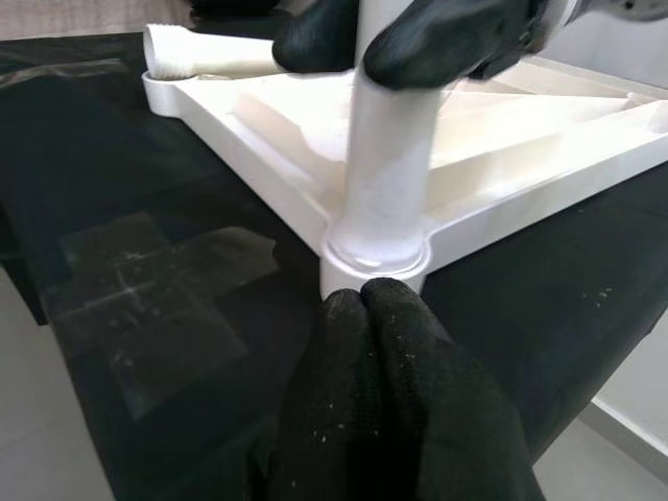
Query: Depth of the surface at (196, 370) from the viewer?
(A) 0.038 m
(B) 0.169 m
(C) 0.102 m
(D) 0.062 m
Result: B
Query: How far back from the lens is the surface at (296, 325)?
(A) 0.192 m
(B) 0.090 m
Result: A
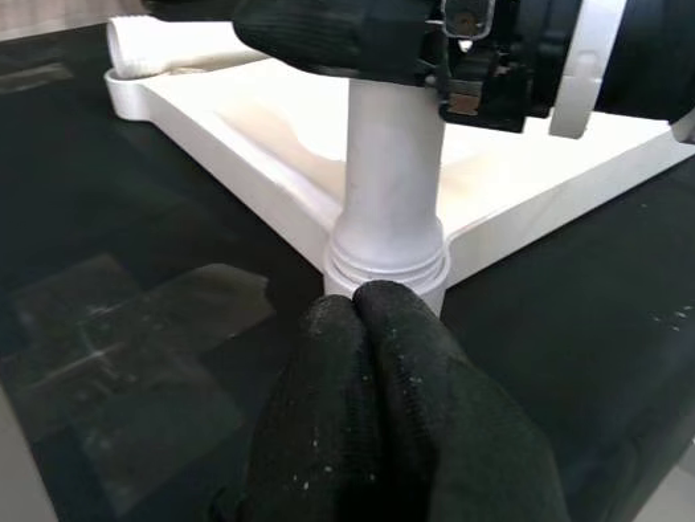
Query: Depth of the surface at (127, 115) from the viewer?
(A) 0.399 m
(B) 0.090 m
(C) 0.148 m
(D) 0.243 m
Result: A
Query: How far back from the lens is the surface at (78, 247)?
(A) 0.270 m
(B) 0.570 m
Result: A
